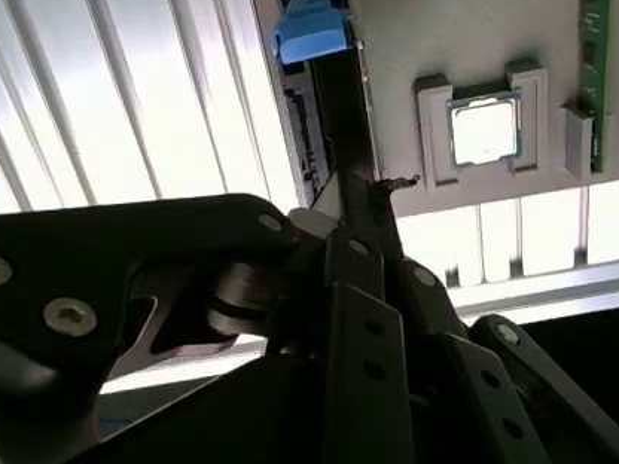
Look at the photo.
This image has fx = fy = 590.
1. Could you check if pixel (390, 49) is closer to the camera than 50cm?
yes
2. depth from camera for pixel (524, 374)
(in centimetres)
11.1cm
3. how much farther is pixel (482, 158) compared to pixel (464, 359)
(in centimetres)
21.3cm
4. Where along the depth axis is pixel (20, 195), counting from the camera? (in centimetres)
33.5cm
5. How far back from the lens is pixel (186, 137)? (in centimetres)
32.2cm
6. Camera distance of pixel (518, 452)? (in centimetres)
7.8cm
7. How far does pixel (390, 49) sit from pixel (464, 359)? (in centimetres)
22.8cm
